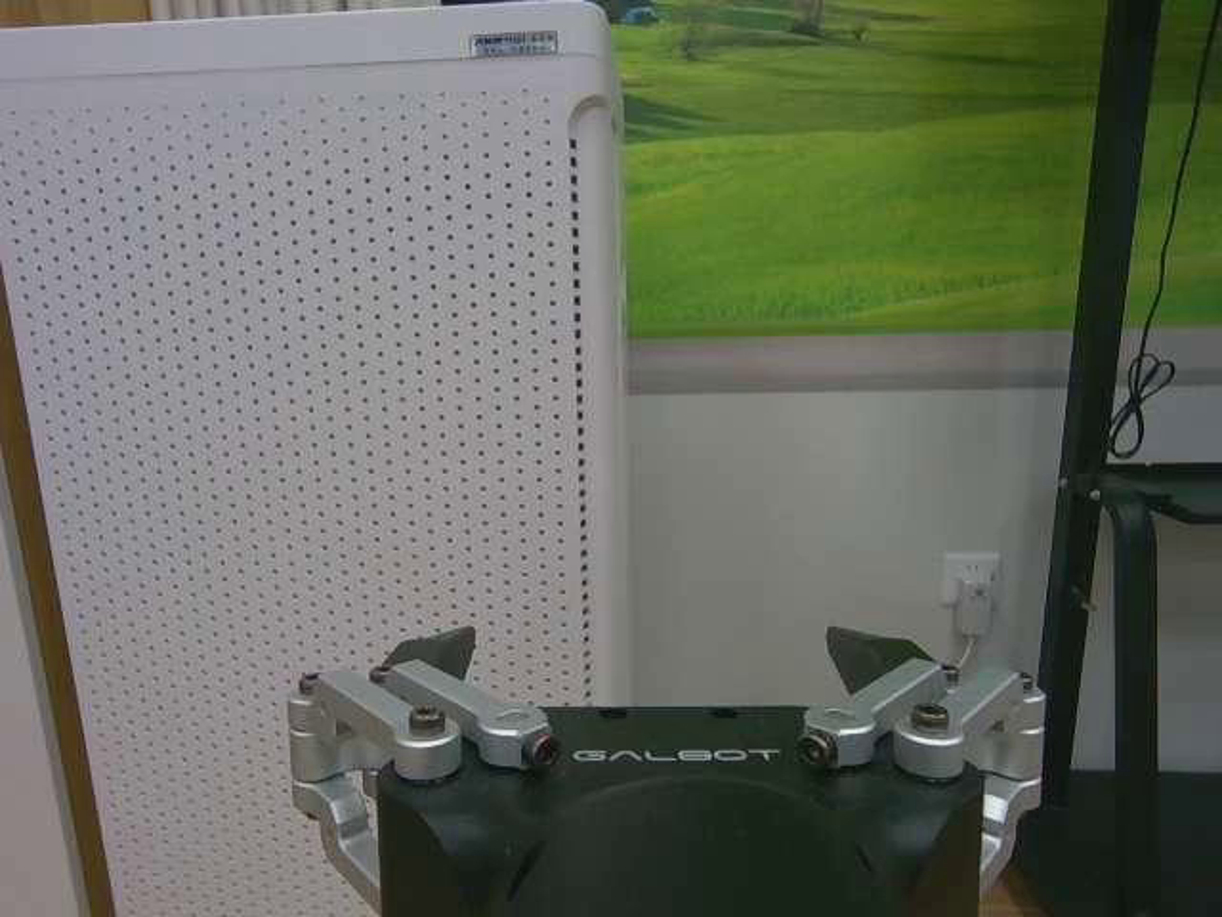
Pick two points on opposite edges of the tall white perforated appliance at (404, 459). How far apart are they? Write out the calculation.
Actual size ≈ 53.5 cm
Opposite edges: (40, 478), (620, 449)
Apparent size = sqrt((620 - 40)^2 + (478 - 449)^2) = 581 px
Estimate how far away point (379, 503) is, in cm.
66.7
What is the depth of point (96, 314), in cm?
64.9
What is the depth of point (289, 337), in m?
0.640
